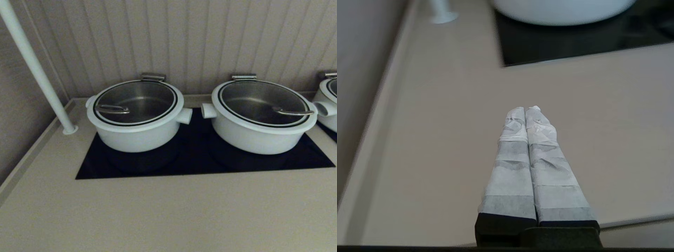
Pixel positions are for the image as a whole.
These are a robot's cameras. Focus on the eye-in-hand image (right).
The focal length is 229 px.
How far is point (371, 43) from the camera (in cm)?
43.1
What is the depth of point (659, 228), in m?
0.226
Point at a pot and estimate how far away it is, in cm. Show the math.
Location: (561, 11)
Edges: (501, 13), (620, 13)
Apparent span = 620 - 501 = 119 px
True span ~ 24.1 cm
Depth = focal length * true span / apparent span = 229 * 24.1 / 119 = 46.4 cm
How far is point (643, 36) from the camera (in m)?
0.414
